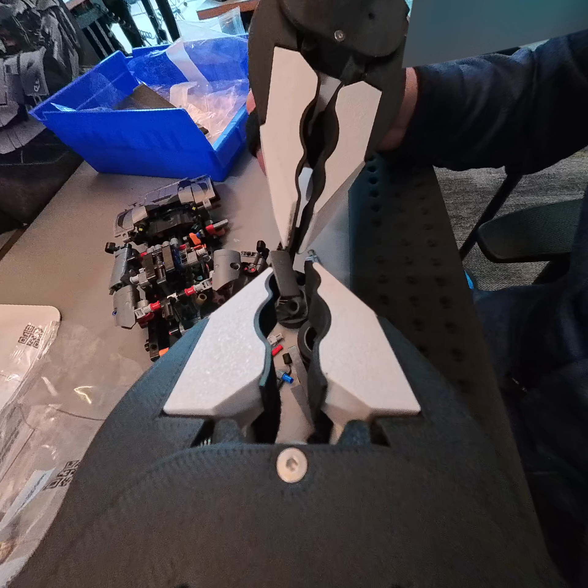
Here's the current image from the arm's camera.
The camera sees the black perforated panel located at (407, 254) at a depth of 23.0 centimeters.
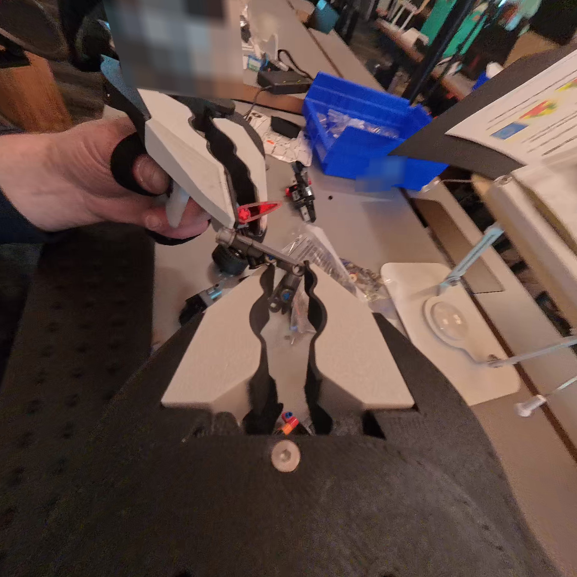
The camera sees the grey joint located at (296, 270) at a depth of 12.9 centimeters.
